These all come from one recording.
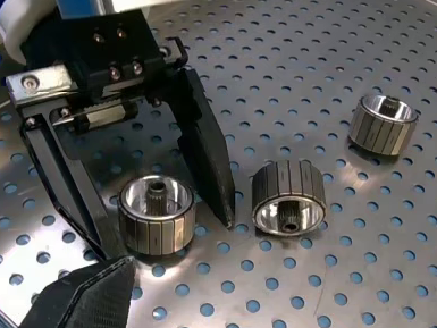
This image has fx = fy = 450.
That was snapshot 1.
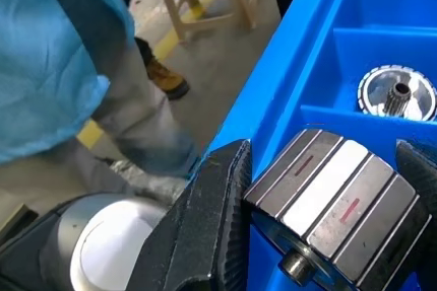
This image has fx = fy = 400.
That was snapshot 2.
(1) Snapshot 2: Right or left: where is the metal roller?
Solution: Right
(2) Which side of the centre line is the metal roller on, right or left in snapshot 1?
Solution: Right
